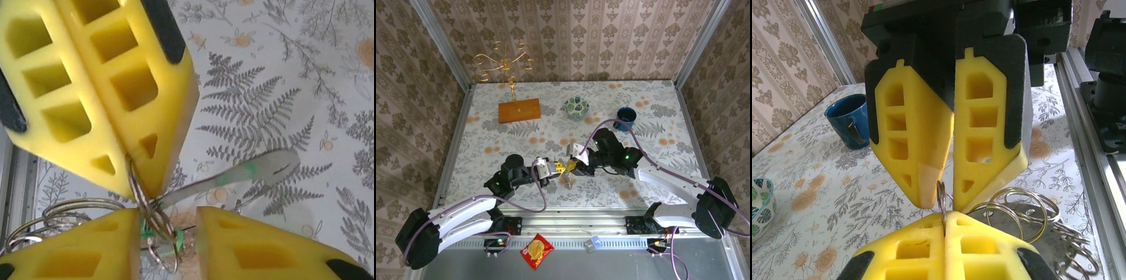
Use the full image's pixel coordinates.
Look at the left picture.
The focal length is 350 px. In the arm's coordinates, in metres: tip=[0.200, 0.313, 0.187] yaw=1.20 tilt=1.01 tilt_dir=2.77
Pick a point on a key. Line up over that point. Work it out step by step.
Key: pixel (246, 174)
Where the gripper would land: (168, 229)
Gap right in the picture ≈ 0.062 m
Gap up in the picture ≈ 0.070 m
Picture right, in the arm's axes = (cos(yaw), sin(yaw)) = (cos(1.20), sin(1.20)) = (0.362, 0.932)
Picture up, in the arm's axes = (-sin(yaw), cos(yaw)) = (-0.932, 0.362)
Move = gap right × picture right + gap up × picture up = 0.062 × (0.362, 0.932) + 0.070 × (-0.932, 0.362) = (-0.043, 0.083) m
Goal = tip + move = (0.200, 0.313) + (-0.043, 0.083) = (0.157, 0.396) m
Length of the move = √((-0.043)² + 0.083²) = 0.093 m
Lined up already (within 0.02 m)? 0.093 ≥ 0.02, so no
